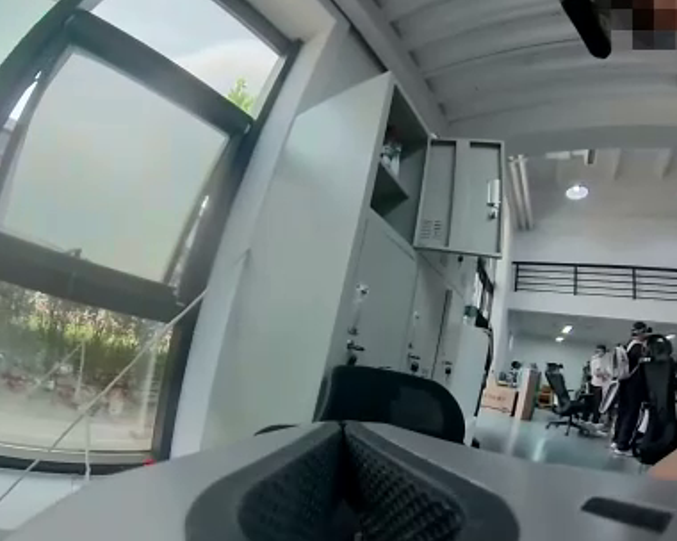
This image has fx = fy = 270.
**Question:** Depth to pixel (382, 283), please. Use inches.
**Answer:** 25.8

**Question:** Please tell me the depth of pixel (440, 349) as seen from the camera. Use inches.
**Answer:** 39.1

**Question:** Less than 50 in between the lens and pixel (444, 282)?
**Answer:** yes

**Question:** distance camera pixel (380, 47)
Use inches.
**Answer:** 54.6

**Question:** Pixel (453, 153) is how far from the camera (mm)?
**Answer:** 858

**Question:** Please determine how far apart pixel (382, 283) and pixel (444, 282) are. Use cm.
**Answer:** 46.3

